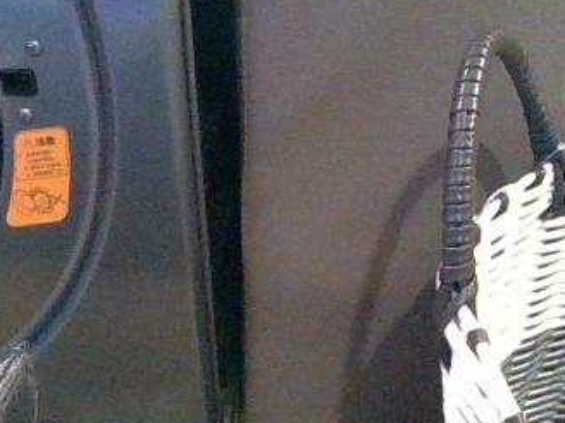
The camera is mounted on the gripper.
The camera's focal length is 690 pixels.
Q: Report the point-to-point distance between the spot at x=436, y=38 and the spot at x=157, y=300. Use centimetres.
A: 22.4
Q: If you measured straight from the spot at x=119, y=55 to the spot at x=343, y=152 with a ruler, what would you get? Use centimetres.
A: 13.7
Q: If I'm looking through this camera, how far away is the spot at x=343, y=152? Use centimetres.
A: 39.8
